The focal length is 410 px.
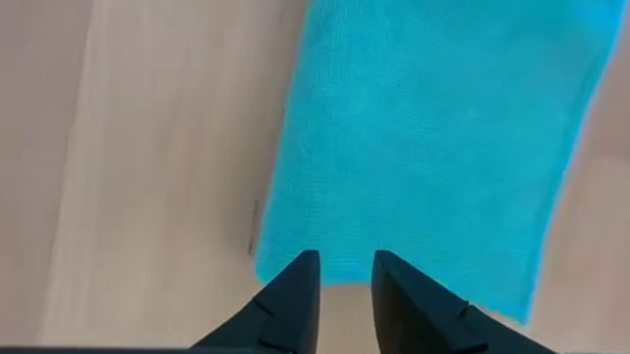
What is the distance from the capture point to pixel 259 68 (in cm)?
16.7

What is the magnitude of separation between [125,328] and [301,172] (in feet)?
0.318

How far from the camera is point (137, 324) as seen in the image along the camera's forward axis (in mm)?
164

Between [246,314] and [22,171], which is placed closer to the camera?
[246,314]

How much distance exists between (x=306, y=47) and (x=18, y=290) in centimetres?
14.8

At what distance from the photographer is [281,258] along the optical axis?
17.6 centimetres

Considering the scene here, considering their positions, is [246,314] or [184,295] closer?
[246,314]

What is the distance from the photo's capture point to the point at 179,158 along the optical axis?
162 mm

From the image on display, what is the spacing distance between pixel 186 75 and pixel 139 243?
2.72 inches

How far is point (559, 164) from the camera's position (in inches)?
8.20

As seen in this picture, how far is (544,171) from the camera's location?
206 millimetres

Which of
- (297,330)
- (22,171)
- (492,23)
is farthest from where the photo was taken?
(492,23)

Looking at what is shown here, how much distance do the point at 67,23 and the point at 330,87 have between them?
101 mm

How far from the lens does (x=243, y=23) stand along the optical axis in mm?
164

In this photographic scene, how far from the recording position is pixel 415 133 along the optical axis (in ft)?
0.612

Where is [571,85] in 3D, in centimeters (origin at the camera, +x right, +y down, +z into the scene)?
(12.7, -4.5, 20.5)

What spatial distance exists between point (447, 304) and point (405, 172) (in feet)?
0.389

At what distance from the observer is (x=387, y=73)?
181 mm

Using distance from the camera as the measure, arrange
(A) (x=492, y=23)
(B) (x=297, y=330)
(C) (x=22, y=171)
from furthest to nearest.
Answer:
(A) (x=492, y=23) → (C) (x=22, y=171) → (B) (x=297, y=330)

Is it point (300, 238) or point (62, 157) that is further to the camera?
point (300, 238)

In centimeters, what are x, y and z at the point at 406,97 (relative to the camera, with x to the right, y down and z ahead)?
(4.1, -3.5, 18.4)

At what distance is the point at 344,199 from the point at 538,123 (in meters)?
0.105

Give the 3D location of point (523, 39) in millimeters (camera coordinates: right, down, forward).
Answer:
(98, -64, 196)
